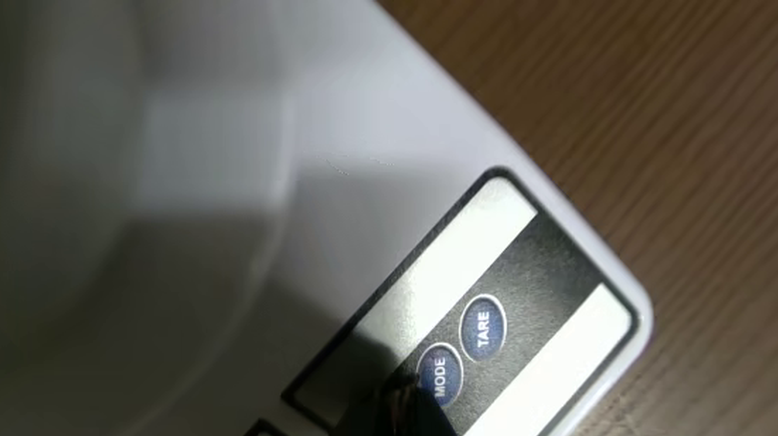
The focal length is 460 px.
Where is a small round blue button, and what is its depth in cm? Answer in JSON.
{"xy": [483, 322], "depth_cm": 10.3}
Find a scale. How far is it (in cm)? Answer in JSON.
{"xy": [429, 268], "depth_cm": 9.8}
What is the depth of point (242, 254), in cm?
9.0
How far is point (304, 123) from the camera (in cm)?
9.1
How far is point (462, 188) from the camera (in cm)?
9.7
